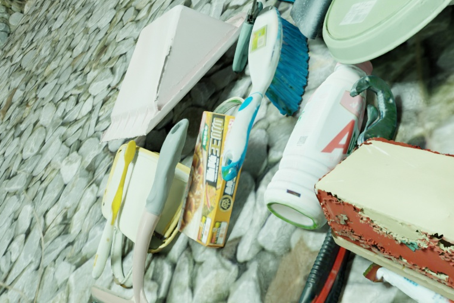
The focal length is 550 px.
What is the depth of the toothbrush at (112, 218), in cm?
74.7
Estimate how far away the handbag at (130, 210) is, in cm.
75.7
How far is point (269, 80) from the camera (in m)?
0.63
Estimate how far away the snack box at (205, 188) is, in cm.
66.5
